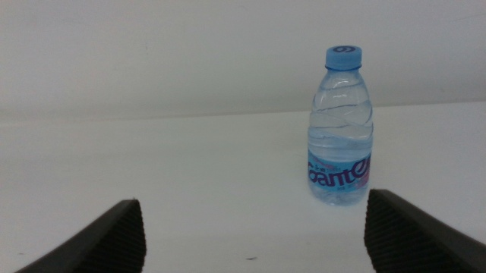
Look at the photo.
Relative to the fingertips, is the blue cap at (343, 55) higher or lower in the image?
higher
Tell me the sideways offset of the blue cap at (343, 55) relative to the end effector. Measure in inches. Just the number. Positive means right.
3.3
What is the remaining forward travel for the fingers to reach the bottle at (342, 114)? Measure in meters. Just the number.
0.215
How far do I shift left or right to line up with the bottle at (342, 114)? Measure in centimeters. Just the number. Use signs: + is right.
8.8
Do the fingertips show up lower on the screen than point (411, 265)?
no
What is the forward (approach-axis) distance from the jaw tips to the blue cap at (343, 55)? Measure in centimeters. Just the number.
21.4
